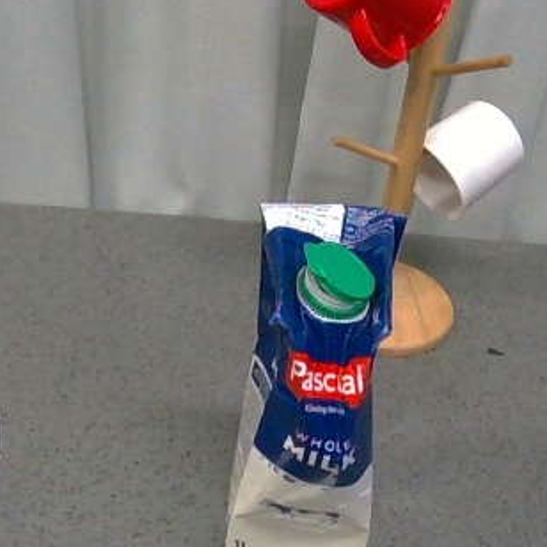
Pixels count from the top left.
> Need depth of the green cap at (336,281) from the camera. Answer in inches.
11 inches
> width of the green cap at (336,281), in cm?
3 centimetres
